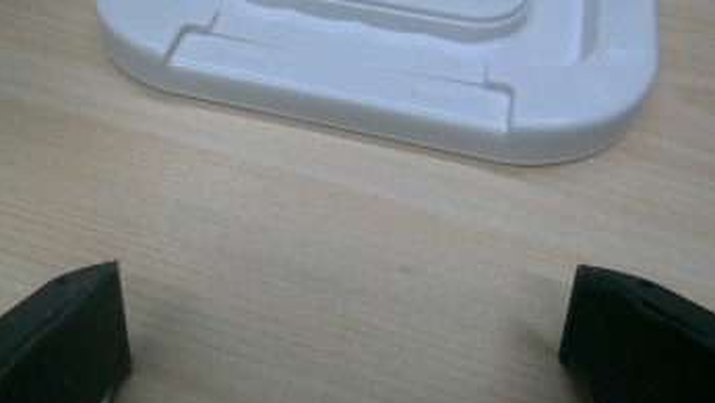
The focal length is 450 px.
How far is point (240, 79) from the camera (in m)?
0.122
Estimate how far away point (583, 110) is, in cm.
11.3
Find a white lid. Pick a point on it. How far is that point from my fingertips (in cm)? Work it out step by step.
Where the fingertips would meet: at (338, 273), depth ≈ 11.2 cm
White lid: at (509, 81), depth ≈ 11.8 cm
Ahead = object depth - fingertip depth = 11.8 - 11.2 = 0.6 cm
Right of the fingertips ≈ 4.6 cm
Down from the fingertips ≈ -5.0 cm
Distance = sqrt(ahead^2 + right^2 + down^2) = sqrt(0.6^2 + 4.6^2 + (-5.0)^2) = 6.8 cm
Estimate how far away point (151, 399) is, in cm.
9.3
